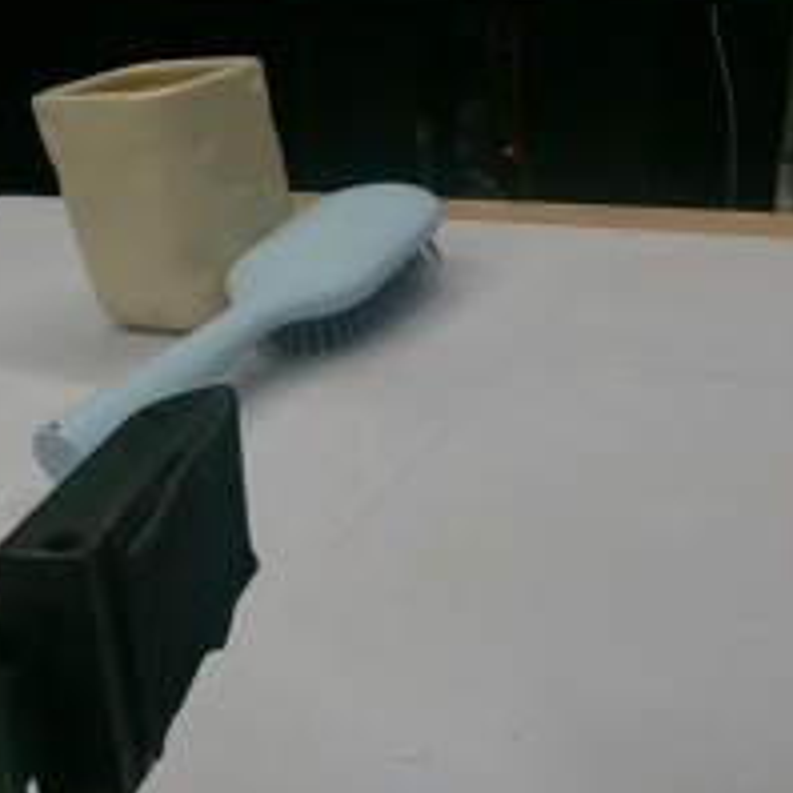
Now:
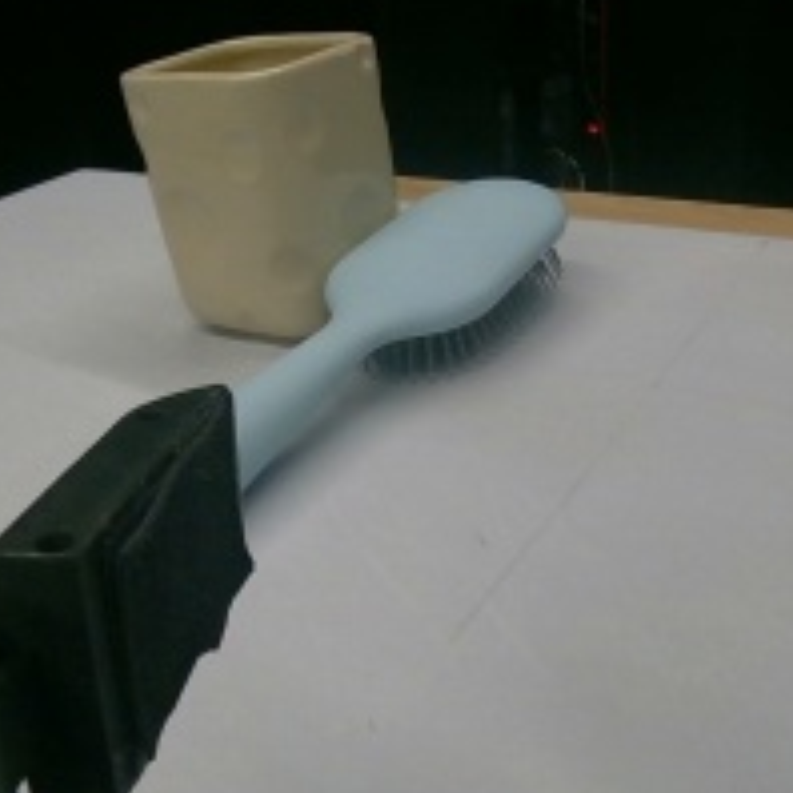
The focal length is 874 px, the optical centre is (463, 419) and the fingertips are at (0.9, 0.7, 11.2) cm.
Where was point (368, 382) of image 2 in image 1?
[265, 361]
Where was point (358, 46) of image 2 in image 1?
[247, 68]
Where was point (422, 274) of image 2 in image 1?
[311, 266]
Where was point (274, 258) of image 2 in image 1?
[178, 257]
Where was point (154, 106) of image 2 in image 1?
[62, 123]
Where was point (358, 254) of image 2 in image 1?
[255, 251]
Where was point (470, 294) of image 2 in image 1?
[353, 281]
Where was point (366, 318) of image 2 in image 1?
[260, 304]
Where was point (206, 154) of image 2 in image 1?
[111, 165]
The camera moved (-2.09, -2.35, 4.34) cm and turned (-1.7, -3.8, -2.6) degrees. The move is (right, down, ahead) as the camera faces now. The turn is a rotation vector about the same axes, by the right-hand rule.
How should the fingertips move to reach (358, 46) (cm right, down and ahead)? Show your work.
Same point in image 1: (247, 68)
Lens distortion: small
Corrected for the turn = (247, 68) rotated by (1.7, 3.8, 2.6) degrees = (322, 34)
Parallax in x = 322 - 358 = -36 px
Pixels from centre = 322 - 463 = -141 px
Depth = (focal length * move right - pixels from centre * move ahead) / parallax = (874 * (-2.09) - (-141) * 4.34) / (-36) = (-1826.66 - (-611.94)) / (-36) = -1214.72 / (-36) = 33.7 cm
Right of the camera = (x - centre x) * depth / focal length = (358 - 463) * 33.7 / 874 = -4.0 cm
Down from the camera = (y - centre y) * depth / focal length = (46 - 419) * 33.7 / 874 = -14.4 cm
Offset = (right, down, depth) - fingertips = (-4.0, -14.4, 33.7) - (0.9, 0.7, 11.2) = (-4.9, -15.1, 22.5) cm
Between the fingers? no
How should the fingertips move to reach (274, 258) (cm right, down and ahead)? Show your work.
Same point in image 1: (178, 257)
Lens distortion: small
Corrected for the turn = (178, 257) rotated by (1.7, 3.8, 2.6) degrees = (247, 222)
Parallax in y = 222 - 258 = -36 px
Pixels from centre = 222 - 419 = -197 px
Depth = (focal length * move down - pixels from centre * move ahead) / parallax = (874 * (-2.35) - (-197) * 4.34) / (-36) = (-2053.9 - (-854.98)) / (-36) = -1198.92 / (-36) = 33.3 cm
Right of the camera = (x - centre x) * depth / focal length = (274 - 463) * 33.3 / 874 = -7.2 cm
Down from the camera = (y - centre y) * depth / focal length = (258 - 419) * 33.3 / 874 = -6.1 cm
Offset = (right, down, depth) - fingertips = (-7.2, -6.1, 33.3) - (0.9, 0.7, 11.2) = (-8.1, -6.8, 22.1) cm
Between the fingers? no
